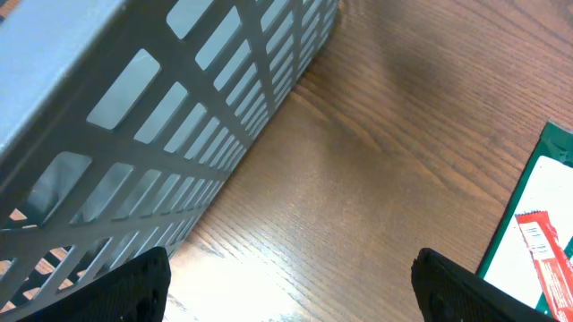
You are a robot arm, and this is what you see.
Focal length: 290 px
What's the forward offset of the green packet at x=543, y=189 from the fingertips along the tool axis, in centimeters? 17.6 centimeters.
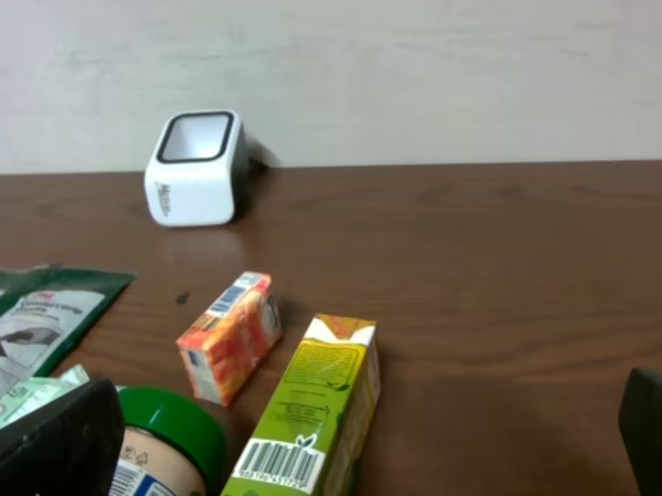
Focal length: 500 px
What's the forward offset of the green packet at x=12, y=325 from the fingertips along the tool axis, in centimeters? 22.9 centimeters.
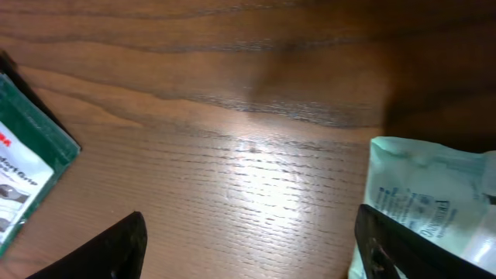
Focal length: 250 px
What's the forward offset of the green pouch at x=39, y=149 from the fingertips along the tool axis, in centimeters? 10.2 centimeters.
